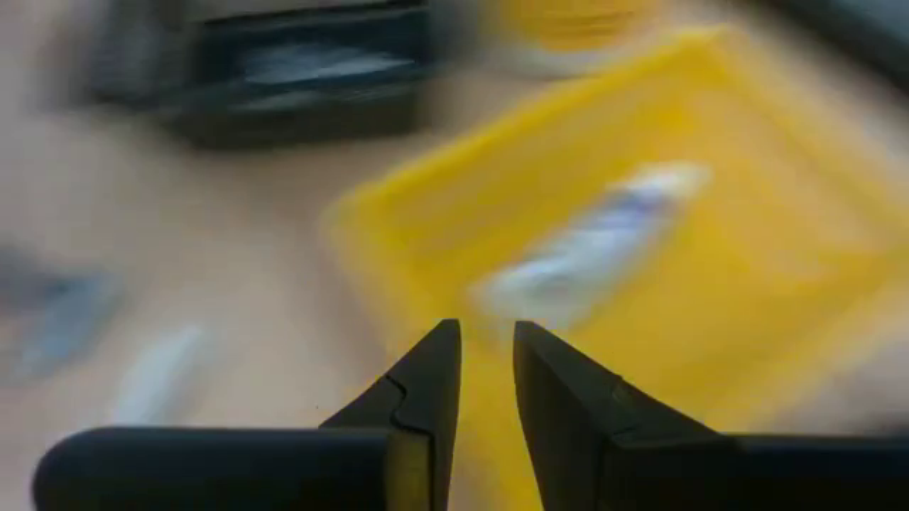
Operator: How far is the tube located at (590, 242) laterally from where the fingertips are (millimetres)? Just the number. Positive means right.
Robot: +41
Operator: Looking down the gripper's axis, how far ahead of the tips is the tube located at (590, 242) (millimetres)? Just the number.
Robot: 69
